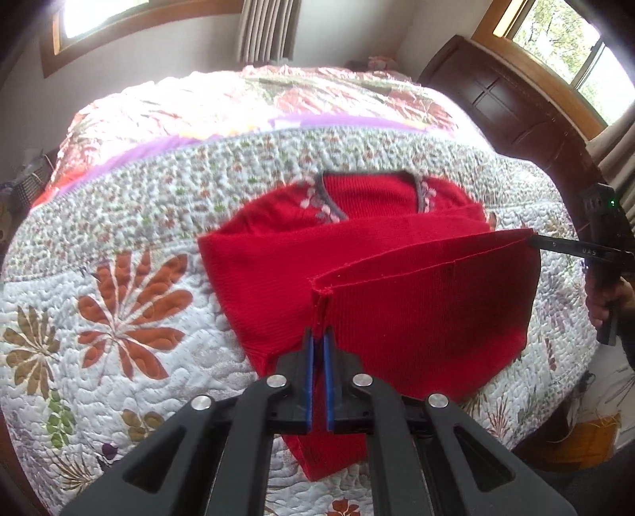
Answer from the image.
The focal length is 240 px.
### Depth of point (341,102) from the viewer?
roughly 906 mm

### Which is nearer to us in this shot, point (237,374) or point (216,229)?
point (237,374)

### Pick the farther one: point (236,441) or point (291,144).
point (291,144)

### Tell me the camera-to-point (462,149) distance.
roughly 438 mm

